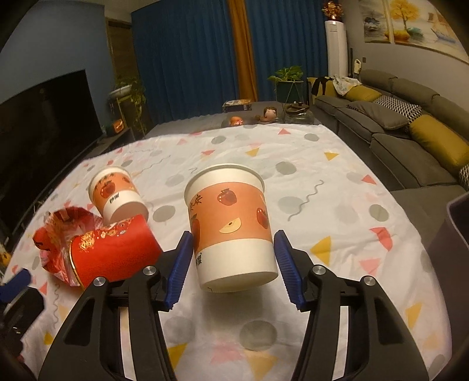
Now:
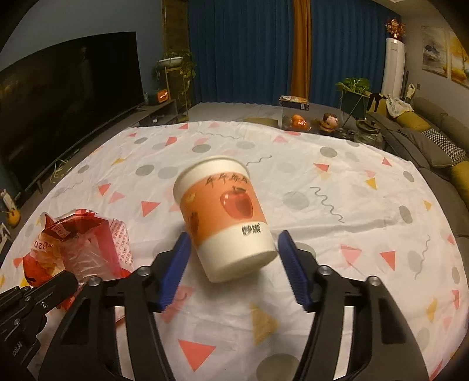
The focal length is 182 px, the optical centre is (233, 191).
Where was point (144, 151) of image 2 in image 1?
[92, 175]
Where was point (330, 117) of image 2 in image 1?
[268, 111]
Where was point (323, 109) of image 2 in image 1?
[265, 105]
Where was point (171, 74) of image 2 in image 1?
[124, 103]
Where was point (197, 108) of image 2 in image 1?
[154, 130]
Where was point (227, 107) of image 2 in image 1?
[182, 124]
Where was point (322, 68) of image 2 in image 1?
[266, 65]
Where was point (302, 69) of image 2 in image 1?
[247, 71]
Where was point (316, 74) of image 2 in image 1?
[261, 73]
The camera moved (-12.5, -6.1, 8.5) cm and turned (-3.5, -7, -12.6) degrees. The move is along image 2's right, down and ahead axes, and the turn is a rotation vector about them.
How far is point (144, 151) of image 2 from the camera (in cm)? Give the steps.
Same point in image 1: (92, 175)
Lens distortion: too large to triangulate
Depth ≈ 31.0 cm
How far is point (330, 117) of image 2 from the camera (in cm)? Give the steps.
Same point in image 1: (268, 111)
Lens distortion: too large to triangulate
Depth ≈ 95.8 cm
